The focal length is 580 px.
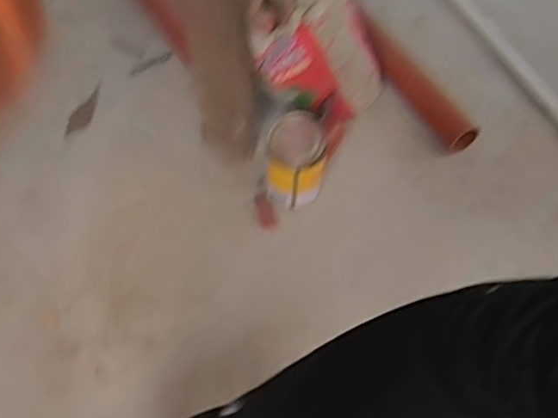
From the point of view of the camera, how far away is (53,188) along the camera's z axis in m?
0.83

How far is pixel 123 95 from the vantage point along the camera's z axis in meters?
0.94

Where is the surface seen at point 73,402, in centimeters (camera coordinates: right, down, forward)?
(-23.6, 22.2, 69.4)

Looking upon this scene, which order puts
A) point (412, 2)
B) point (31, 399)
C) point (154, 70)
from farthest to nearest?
point (412, 2) → point (154, 70) → point (31, 399)

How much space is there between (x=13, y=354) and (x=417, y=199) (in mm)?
573

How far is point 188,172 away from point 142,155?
0.258 feet

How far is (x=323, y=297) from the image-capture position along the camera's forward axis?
0.78 meters

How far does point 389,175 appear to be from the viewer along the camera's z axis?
86.7 centimetres

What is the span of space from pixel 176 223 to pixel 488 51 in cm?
66.7

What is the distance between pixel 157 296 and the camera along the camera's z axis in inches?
29.86

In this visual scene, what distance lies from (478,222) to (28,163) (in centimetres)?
65.8

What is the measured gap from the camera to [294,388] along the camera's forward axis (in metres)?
0.45

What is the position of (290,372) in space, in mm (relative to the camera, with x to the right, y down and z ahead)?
(9, 123, 449)

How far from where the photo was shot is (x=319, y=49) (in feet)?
2.35

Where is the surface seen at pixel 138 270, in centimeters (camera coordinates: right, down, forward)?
(-18.6, 8.0, 77.7)

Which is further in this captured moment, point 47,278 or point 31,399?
point 47,278

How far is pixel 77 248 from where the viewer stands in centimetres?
79.7

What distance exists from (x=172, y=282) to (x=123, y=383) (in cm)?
13.3

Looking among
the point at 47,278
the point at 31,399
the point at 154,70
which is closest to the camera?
the point at 31,399

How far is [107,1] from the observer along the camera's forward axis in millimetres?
1105

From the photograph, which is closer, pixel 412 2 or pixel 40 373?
pixel 40 373

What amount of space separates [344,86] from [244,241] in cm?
28.0

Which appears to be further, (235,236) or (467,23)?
(467,23)
